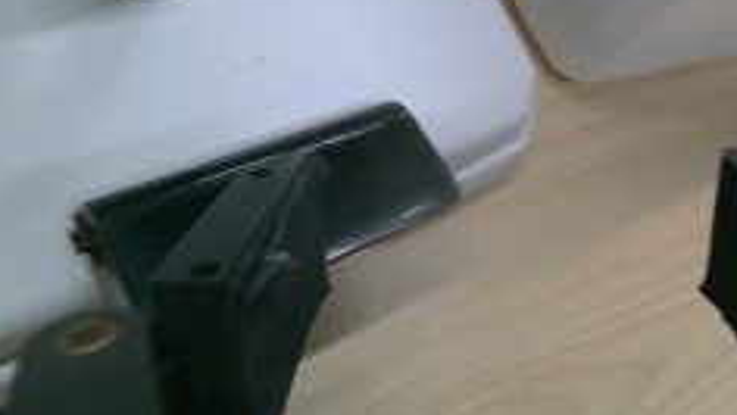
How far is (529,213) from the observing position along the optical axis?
0.644 feet

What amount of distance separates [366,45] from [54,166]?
0.074 meters

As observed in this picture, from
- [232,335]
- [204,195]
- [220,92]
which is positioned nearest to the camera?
[232,335]

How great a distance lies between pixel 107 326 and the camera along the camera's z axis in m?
0.073

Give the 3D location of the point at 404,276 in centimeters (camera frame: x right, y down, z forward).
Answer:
(1.0, 1.8, 17.8)

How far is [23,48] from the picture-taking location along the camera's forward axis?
0.144 meters

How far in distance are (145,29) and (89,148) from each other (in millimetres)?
30

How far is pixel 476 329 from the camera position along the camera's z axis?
179 mm

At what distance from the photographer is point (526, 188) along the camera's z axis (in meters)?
0.199

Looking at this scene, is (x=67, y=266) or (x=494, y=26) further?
(x=494, y=26)

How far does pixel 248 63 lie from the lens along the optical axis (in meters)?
0.157

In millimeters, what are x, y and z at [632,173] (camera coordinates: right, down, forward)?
(87, -11, 214)

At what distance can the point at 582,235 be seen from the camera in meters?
0.199

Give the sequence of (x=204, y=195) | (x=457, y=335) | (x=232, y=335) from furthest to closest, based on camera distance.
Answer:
1. (x=457, y=335)
2. (x=204, y=195)
3. (x=232, y=335)

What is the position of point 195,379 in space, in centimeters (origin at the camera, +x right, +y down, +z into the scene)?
(-1.8, 1.8, 7.5)

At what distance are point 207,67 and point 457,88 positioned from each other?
2.41 inches

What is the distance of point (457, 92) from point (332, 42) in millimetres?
34

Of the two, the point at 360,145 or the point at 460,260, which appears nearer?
the point at 360,145

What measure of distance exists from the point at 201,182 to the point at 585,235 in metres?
0.117

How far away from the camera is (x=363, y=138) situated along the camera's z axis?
14.3 centimetres

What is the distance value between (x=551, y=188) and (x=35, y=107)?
0.136m

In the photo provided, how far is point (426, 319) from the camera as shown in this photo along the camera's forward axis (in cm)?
17.6

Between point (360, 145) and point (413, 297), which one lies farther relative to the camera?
point (413, 297)
